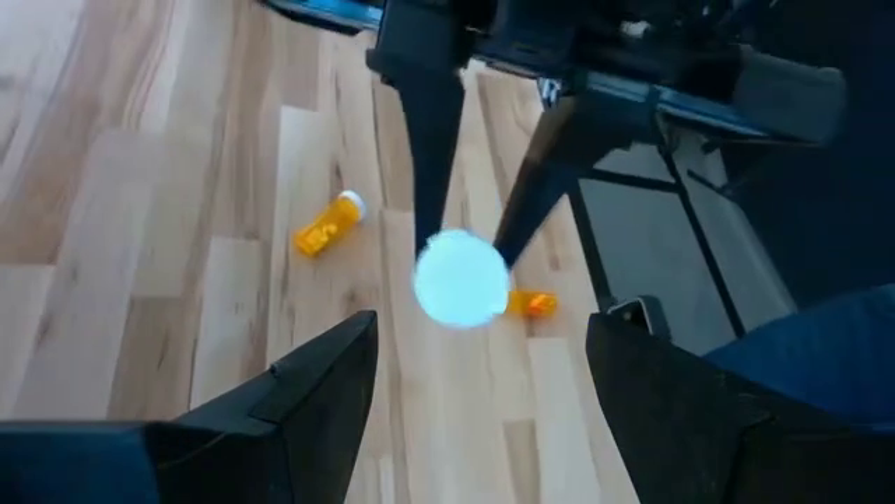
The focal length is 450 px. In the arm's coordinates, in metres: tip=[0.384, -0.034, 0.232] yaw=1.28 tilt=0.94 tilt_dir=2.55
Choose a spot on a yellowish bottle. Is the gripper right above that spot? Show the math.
Yellowish bottle: at (343, 214)
Spot straight below the gripper: (329, 456)
Offset right in the image ≈ -0.016 m (measured parallel to the ground, though from here the point appears right of the landing spot)
Offset up in the image ≈ 0.182 m
Image right, in the arm's axes = (cos(yaw), sin(yaw)) = (cos(1.28), sin(1.28)) = (0.287, 0.958)
Image up, in the arm's axes = (-sin(yaw), cos(yaw)) = (-0.958, 0.287)
Move = offset right · image right + offset up · image up = -0.016 · (0.287, 0.958) + 0.182 · (-0.958, 0.287) = (-0.179, 0.037) m
New position = tip + move = (0.384, -0.034) + (-0.179, 0.037) = (0.205, 0.003) m
Distance to move = √((-0.179)² + 0.037²) = 0.183 m
Lined up (within 0.02 m)? 0.183 ≥ 0.02, so no
